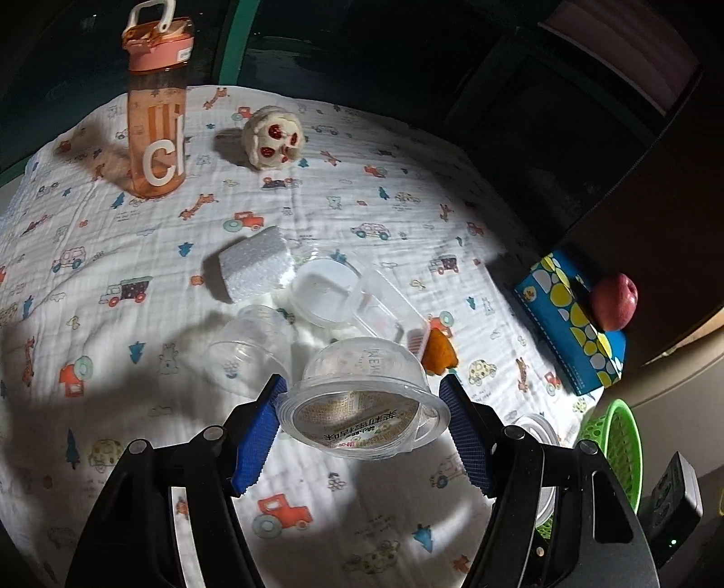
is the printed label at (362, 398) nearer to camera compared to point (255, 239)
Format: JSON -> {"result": true}
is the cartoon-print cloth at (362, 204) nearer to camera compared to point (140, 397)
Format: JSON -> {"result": false}
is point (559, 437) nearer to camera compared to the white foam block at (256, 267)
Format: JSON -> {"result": false}
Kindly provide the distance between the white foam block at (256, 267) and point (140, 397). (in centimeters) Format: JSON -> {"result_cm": 14.5}
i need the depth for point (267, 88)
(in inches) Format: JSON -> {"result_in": 15.5}
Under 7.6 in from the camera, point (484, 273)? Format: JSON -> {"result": false}
